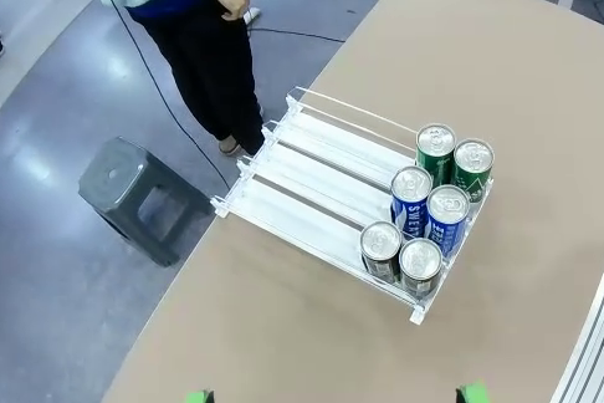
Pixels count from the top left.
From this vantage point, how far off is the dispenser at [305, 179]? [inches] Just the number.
28.4
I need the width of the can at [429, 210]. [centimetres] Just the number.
4.4
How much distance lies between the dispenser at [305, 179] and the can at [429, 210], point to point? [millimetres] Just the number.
266
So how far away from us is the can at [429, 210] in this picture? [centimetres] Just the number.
52.2
